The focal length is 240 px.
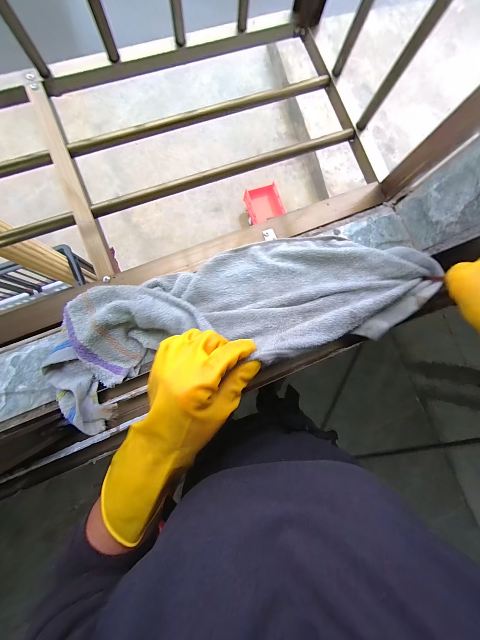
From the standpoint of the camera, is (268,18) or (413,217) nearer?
(413,217)

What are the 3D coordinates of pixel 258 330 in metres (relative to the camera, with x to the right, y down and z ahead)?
(0.025, 0.014, 0.325)

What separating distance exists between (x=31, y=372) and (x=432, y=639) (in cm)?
44.8

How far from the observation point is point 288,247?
1.225ft

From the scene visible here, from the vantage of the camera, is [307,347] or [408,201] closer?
[307,347]

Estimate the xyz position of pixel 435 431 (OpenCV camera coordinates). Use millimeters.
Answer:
(1067, 610, 1292)

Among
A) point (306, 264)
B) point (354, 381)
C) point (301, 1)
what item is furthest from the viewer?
point (354, 381)

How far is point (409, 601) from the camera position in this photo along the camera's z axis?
138 millimetres

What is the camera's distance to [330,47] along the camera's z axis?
0.42m

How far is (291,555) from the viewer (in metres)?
0.16

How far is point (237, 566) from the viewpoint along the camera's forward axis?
158mm

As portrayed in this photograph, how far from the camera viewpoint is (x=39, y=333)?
0.35 metres

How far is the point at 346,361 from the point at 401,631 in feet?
4.33

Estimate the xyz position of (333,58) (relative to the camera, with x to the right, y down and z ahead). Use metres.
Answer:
(0.167, -0.466, 0.422)

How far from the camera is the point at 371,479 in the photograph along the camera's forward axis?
0.20 meters

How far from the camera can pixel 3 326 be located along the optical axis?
0.36 metres

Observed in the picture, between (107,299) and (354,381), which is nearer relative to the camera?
(107,299)

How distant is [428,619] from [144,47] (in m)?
0.74

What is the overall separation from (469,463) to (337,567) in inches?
66.59

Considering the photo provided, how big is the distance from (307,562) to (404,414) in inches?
60.75

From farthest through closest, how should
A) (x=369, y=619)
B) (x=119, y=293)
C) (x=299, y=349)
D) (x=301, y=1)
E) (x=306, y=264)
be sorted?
(x=301, y=1), (x=306, y=264), (x=119, y=293), (x=299, y=349), (x=369, y=619)

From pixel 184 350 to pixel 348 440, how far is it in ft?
4.71

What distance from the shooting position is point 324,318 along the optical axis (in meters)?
0.28
